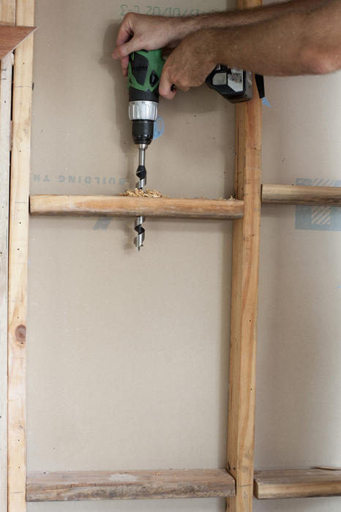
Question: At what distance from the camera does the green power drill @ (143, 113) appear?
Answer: about 150 centimeters

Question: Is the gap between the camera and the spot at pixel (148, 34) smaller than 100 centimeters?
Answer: no

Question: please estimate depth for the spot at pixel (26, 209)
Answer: about 149 centimeters

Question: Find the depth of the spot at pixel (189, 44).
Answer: about 146 centimeters

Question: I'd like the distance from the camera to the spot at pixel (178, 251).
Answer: about 162 centimeters

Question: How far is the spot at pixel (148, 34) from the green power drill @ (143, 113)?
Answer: about 15 centimeters

